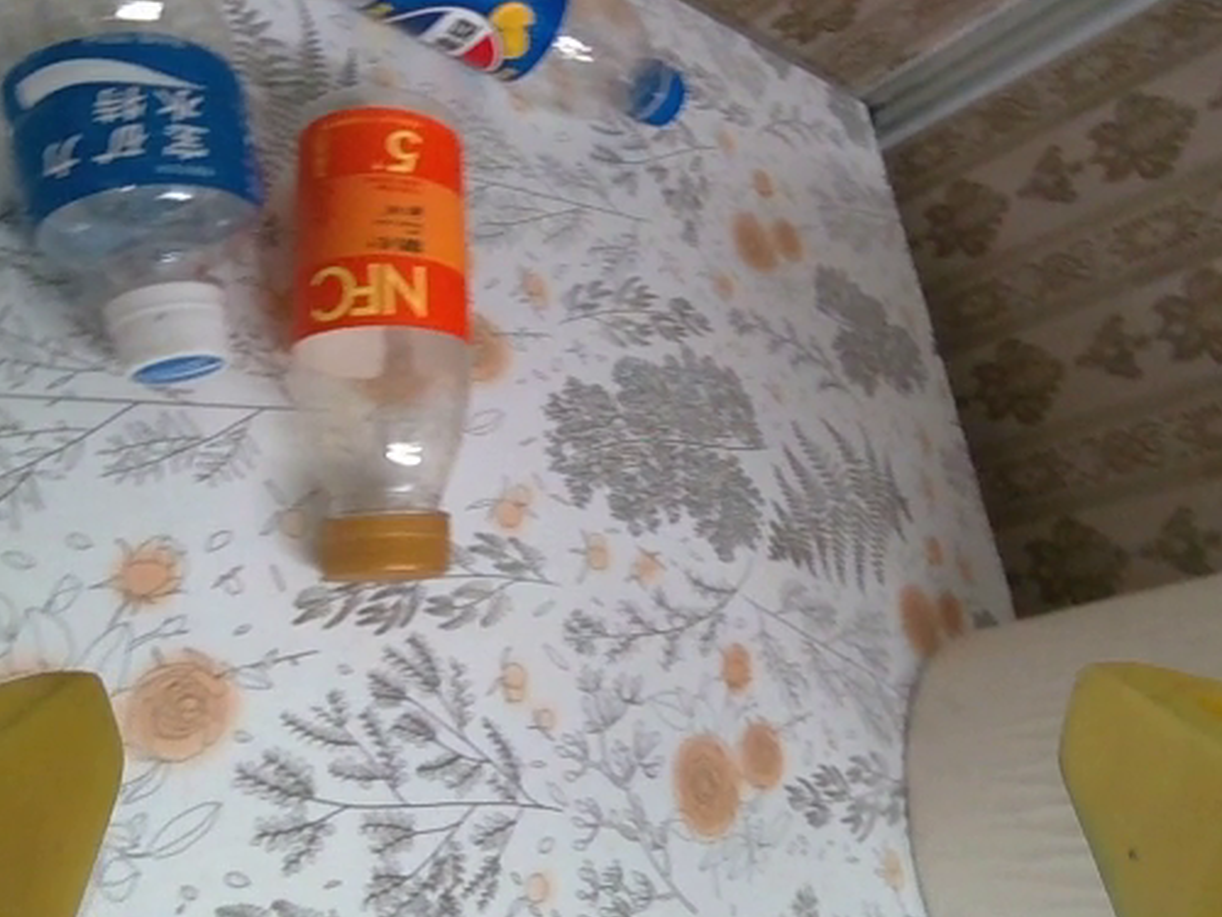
Is the 0.01 meters opening of the gripper wide enough for the white cap at (162, 326)? -> No.
Horizontal direction for moving the gold cap at (397, 546) to the white cap at (162, 326)? (left/right) -> left
left or right: which way does the gold cap at (397, 546) go to reach the blue-labelled bottle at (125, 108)? -> left
Is the gold cap at (397, 546) too wide to fit between the fingers when they open to 0.04 meters? -> No.
Which direction on screen, down or up, brings the gold cap at (397, 546) to the blue-labelled bottle? -> up
